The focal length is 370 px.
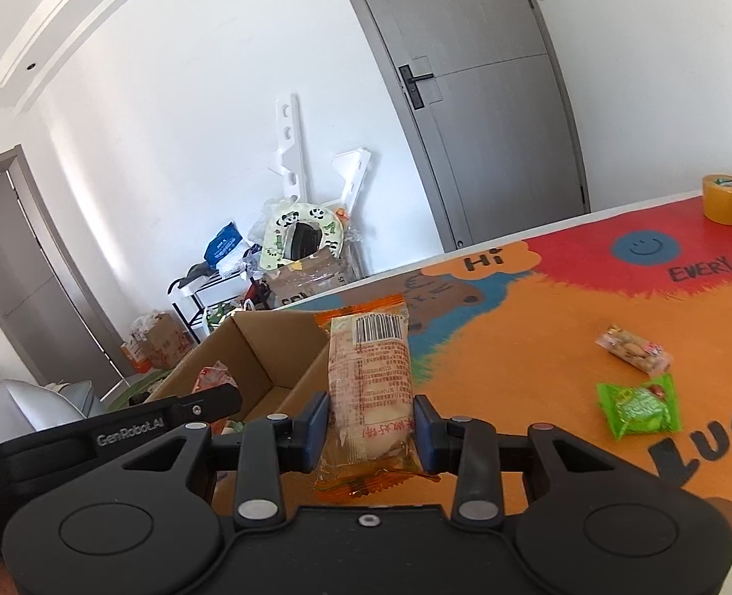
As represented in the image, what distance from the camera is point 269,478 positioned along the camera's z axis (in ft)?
0.217

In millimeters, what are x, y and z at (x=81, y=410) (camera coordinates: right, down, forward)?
(-1151, 441, 1148)

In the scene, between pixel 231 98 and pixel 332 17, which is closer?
pixel 332 17

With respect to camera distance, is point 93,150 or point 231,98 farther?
point 93,150

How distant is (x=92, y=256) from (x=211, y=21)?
1.815 metres

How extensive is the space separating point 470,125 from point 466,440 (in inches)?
73.68

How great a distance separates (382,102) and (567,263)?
5.084 ft

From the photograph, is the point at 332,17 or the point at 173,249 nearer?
the point at 332,17

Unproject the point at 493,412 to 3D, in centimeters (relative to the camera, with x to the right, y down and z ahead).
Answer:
(10.0, 8.9, 27.2)

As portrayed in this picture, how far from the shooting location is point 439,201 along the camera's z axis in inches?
73.65

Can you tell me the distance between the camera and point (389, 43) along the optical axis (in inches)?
59.01

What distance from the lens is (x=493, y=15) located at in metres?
1.361

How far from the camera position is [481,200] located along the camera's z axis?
184.5 centimetres

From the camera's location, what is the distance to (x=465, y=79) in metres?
1.552

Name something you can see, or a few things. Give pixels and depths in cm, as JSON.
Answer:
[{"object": "counter", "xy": [510, 363], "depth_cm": 30.9}, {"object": "small peanut bar", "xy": [633, 350], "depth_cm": 23.8}, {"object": "green snack packet", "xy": [638, 408], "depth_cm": 18.7}]

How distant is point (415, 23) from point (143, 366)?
276.5cm

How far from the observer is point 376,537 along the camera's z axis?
5.0 centimetres

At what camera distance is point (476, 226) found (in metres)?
1.916
